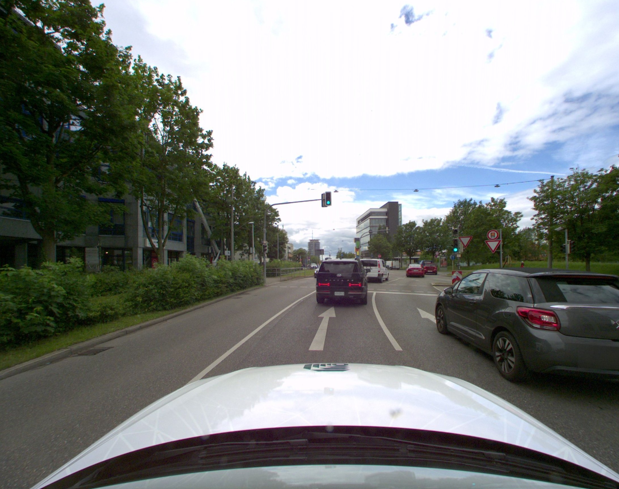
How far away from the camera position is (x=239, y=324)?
7.13m

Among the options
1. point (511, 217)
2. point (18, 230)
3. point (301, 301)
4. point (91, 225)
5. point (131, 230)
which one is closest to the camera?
point (301, 301)

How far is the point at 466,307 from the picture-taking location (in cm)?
450

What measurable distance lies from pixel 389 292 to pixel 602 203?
75.3ft

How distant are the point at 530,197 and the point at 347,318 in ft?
102

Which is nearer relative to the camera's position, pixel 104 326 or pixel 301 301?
pixel 104 326

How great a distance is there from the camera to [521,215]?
108 ft

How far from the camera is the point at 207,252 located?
36.9 m

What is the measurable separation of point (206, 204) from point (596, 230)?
3828 centimetres

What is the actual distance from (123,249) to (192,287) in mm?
19688

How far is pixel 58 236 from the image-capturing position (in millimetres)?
11999

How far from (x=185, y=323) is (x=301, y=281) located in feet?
48.0

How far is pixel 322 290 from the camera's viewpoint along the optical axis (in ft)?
30.2

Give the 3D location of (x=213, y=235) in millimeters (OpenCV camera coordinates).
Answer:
(-11403, -1019, 33222)

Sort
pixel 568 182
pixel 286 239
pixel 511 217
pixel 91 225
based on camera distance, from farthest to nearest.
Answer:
pixel 286 239 > pixel 511 217 > pixel 568 182 > pixel 91 225

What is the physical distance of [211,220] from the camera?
118ft

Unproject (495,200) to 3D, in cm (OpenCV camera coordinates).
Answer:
(2508, -578, 3614)

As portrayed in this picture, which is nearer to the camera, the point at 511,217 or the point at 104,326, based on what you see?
the point at 104,326

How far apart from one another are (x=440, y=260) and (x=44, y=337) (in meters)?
49.3

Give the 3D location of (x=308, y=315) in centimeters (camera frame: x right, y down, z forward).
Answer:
(-1, 205, 794)

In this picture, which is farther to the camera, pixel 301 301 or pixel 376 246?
pixel 376 246

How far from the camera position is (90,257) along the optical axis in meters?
19.7

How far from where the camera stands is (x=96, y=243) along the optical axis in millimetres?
22703
